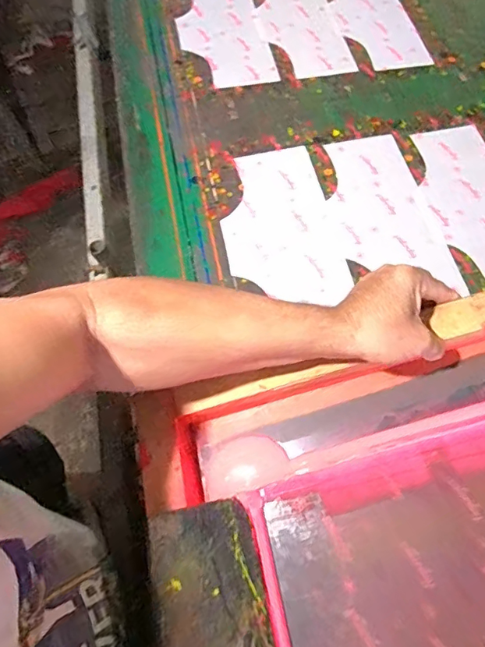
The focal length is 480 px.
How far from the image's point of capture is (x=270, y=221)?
653mm

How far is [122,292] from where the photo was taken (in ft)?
1.314

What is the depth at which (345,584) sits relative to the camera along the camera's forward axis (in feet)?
1.513

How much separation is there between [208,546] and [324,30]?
83.2 cm

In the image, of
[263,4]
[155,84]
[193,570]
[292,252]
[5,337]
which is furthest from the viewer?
[263,4]

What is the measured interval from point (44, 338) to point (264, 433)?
271 mm

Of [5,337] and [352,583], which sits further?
[352,583]

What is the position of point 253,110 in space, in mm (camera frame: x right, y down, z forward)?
(22, -344, 733)

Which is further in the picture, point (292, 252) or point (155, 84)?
point (155, 84)

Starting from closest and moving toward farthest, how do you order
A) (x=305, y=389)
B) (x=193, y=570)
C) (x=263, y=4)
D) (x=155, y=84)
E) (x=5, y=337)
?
(x=5, y=337)
(x=193, y=570)
(x=305, y=389)
(x=155, y=84)
(x=263, y=4)

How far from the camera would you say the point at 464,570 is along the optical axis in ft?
1.435

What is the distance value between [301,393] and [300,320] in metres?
0.132

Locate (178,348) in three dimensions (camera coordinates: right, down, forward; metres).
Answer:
(-0.049, 0.019, 0.408)

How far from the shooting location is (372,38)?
2.601 ft

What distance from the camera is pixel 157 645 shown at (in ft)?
1.323

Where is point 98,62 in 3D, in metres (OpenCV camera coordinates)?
(-0.237, -0.443, 0.794)

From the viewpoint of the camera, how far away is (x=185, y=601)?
42.1 cm

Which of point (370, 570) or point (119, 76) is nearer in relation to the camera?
point (370, 570)

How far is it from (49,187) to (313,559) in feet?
3.544

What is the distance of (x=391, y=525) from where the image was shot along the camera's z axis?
46.6cm

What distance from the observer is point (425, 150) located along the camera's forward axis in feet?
2.250

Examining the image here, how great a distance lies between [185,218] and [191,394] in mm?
268

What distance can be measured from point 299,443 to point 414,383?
0.139m
